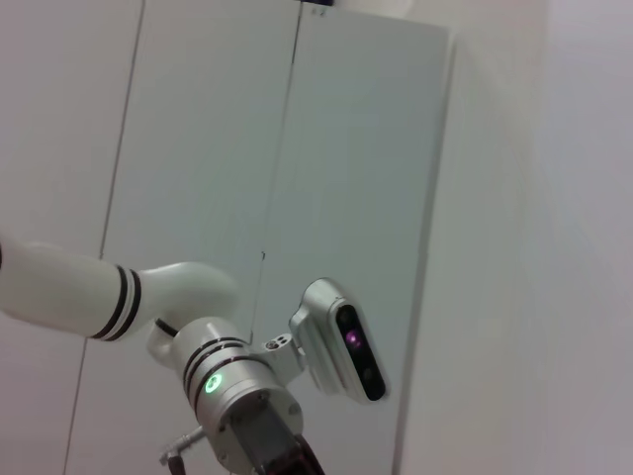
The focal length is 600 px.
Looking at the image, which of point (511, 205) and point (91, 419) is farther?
point (91, 419)

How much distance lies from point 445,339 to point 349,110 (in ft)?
1.99

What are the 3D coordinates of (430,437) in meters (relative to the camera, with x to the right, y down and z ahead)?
(0.227, 0.417, 1.273)

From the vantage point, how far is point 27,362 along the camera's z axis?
143.3 centimetres

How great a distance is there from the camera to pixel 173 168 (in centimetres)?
146.8

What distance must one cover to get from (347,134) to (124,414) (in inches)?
34.00

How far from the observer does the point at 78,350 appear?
144.1 centimetres

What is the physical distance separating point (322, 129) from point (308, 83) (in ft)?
0.39

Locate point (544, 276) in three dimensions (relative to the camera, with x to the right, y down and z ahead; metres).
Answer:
(0.333, 0.055, 0.908)

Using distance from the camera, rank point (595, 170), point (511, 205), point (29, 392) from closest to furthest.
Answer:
1. point (595, 170)
2. point (511, 205)
3. point (29, 392)

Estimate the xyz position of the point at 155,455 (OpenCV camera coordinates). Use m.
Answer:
(-0.397, 0.510, 1.432)

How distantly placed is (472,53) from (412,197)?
0.36 m

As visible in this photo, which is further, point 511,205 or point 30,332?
point 30,332

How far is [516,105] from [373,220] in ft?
1.60

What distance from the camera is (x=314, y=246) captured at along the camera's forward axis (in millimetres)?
1471

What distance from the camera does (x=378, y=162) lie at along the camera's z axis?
1.48m

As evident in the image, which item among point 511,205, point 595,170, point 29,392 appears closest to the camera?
point 595,170

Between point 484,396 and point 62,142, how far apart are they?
1.12 metres

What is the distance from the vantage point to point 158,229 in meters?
1.46

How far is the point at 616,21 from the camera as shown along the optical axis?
0.82 meters

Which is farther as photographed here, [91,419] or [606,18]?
[91,419]

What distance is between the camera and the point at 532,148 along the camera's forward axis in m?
1.01

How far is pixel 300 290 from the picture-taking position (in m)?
1.47
